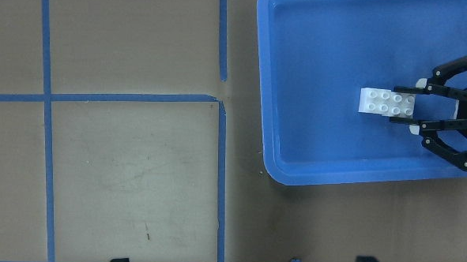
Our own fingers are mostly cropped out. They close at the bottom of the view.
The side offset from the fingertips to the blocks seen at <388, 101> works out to 210 mm right.
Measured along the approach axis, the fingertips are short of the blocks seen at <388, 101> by 321 mm.
